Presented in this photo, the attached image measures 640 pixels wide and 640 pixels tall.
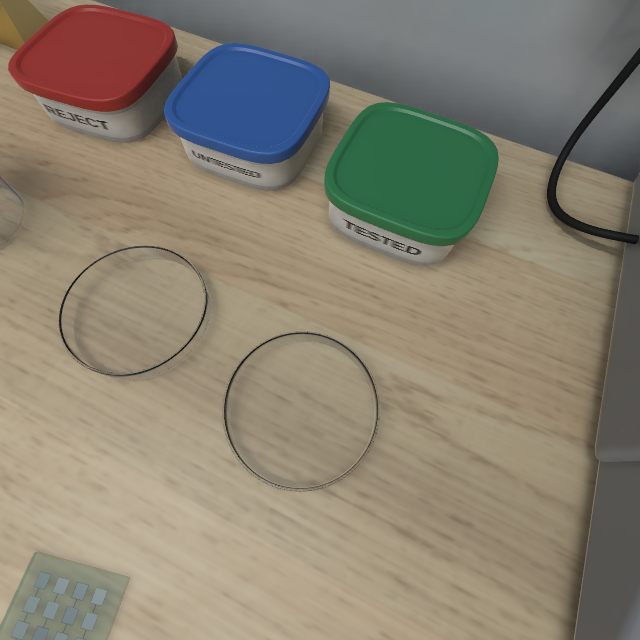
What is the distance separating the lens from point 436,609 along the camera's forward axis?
177 millimetres

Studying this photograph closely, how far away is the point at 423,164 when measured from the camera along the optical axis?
24.0cm

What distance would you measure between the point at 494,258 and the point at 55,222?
1.044 feet

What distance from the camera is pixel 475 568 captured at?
0.184m

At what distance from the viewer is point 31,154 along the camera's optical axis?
0.933 ft

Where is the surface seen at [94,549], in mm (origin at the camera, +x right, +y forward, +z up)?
(-115, 183, -117)

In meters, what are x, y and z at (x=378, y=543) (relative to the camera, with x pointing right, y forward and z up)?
(0.031, 0.188, -0.117)

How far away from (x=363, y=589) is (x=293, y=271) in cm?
18.7

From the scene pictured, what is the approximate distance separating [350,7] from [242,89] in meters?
0.140

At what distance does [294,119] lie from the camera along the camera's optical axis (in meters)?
0.254

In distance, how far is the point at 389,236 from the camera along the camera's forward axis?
237 mm

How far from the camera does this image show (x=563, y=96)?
0.983 ft

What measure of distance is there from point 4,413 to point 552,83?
0.457 metres

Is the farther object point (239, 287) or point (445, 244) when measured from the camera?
point (239, 287)

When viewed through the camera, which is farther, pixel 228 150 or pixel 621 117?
pixel 621 117

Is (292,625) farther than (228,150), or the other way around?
(228,150)

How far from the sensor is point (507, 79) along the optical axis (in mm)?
307

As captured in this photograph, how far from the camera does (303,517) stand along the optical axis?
0.191 meters

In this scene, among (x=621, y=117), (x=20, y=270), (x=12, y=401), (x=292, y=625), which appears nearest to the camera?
(x=292, y=625)

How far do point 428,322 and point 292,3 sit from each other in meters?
0.320

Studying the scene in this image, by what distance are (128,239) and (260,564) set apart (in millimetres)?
223

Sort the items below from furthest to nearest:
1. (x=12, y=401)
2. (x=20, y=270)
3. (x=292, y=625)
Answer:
1. (x=20, y=270)
2. (x=12, y=401)
3. (x=292, y=625)

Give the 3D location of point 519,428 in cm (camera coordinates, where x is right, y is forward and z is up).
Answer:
(11.8, 21.3, -6.4)
